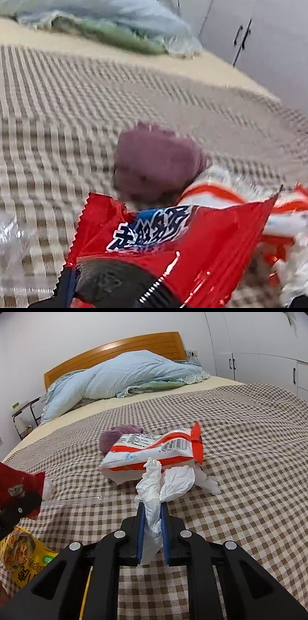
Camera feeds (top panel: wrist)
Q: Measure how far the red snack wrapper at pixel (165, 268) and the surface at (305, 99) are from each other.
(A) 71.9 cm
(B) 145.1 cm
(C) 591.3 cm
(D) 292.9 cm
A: B
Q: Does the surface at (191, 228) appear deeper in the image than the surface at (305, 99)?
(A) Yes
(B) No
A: B
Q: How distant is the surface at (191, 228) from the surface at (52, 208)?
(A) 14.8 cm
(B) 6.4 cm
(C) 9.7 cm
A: A
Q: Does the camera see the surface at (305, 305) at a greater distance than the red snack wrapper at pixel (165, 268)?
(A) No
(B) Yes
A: B
